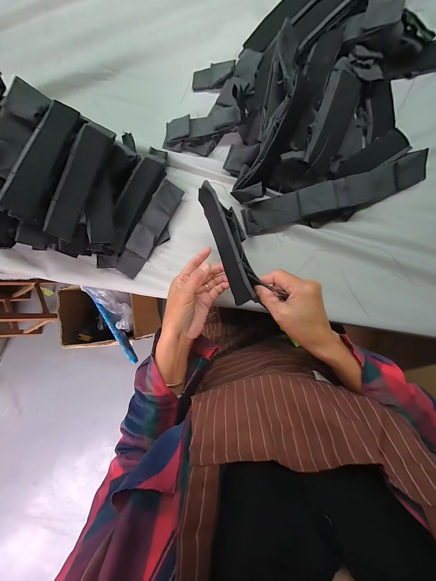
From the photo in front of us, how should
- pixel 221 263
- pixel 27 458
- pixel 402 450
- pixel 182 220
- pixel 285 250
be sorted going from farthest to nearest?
pixel 27 458, pixel 182 220, pixel 285 250, pixel 221 263, pixel 402 450

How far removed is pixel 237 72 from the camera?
1.238ft

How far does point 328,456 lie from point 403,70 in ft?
1.947

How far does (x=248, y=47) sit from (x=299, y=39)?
102 mm

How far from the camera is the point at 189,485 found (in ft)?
0.505

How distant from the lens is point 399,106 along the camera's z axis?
34.0 centimetres

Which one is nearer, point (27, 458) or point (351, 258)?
point (351, 258)

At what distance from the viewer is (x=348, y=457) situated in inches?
6.07

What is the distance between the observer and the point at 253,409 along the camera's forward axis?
20.8 centimetres

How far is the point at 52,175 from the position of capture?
31.3 cm

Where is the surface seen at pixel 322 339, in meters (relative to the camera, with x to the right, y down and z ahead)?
(0.129, 0.061, 0.244)

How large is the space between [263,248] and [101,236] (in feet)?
0.964

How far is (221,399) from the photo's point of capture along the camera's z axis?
0.233m

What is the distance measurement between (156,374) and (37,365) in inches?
63.11

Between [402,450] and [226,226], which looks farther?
[226,226]

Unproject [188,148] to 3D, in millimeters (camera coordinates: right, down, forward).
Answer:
(-59, -286, 399)

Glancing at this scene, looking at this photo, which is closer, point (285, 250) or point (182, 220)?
point (285, 250)

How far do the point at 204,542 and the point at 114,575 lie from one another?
0.062 m

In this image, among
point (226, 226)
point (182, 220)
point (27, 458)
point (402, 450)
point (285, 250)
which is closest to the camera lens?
point (402, 450)

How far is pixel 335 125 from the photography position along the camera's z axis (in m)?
0.300

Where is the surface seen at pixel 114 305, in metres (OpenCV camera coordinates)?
(-0.469, 0.067, 0.898)

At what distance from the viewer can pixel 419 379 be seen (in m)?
0.468

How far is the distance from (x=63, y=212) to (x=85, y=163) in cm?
9.0
